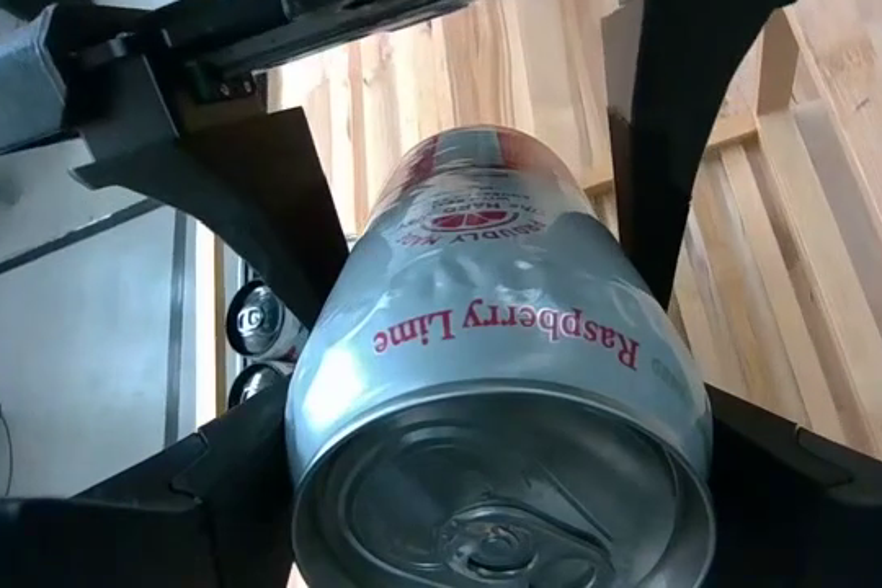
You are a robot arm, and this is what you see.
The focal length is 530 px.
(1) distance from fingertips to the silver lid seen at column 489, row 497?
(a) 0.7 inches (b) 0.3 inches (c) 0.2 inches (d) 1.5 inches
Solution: d
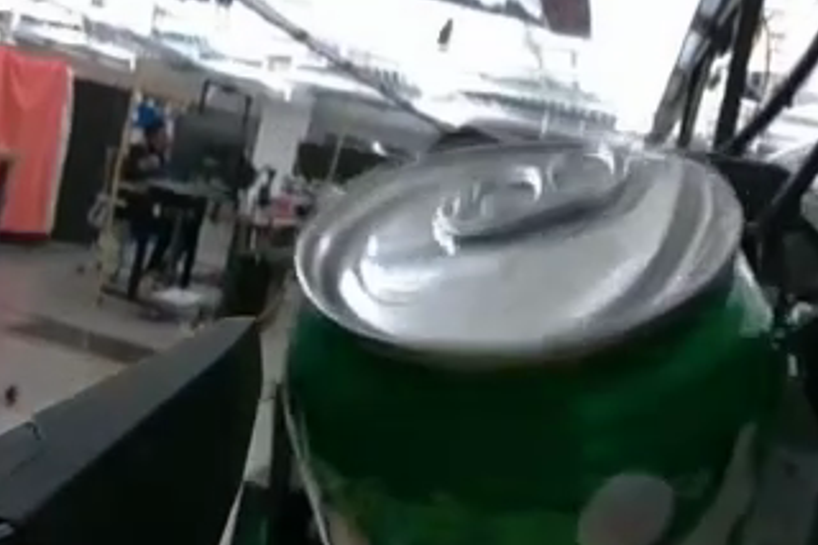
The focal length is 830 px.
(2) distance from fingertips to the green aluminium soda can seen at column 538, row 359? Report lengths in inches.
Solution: 0.8 inches
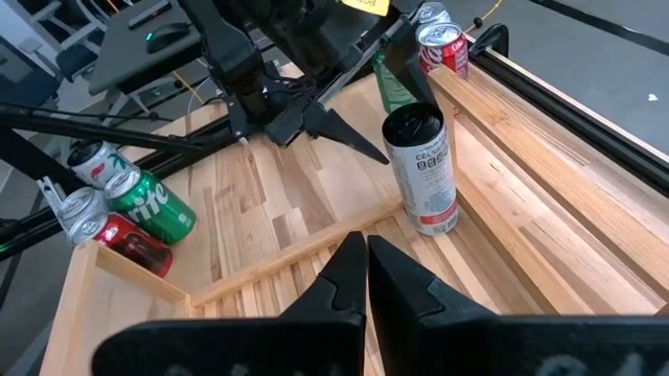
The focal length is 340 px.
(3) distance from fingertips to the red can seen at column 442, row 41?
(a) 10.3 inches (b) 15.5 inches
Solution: b
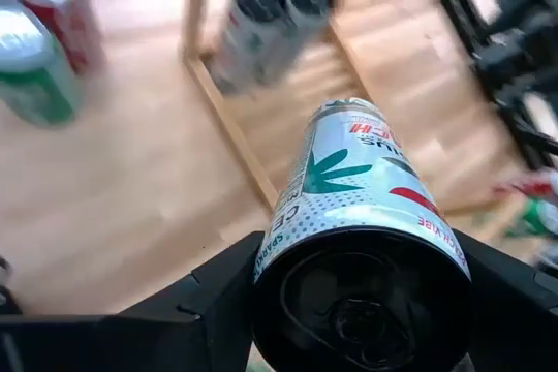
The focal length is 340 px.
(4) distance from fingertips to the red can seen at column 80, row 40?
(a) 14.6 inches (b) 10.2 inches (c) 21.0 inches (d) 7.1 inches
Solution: a
